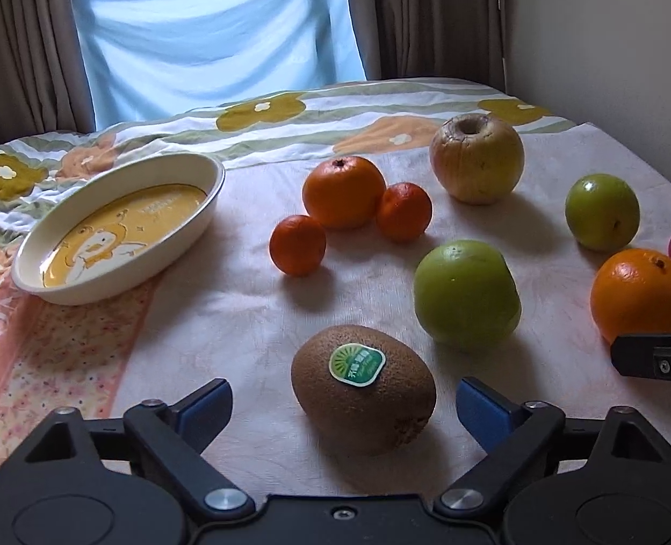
The camera depth at the spot at pixel (x=274, y=417) is 17.3 centimeters.
Seen from the camera, the spot at pixel (x=496, y=344) lies at a depth of 17.6 centimeters.
The distance from the camera to the spot at pixel (x=382, y=384) is 14.1 centimeters.
Looking through the camera, the spot at pixel (x=211, y=15) is about 127.5 centimeters away.
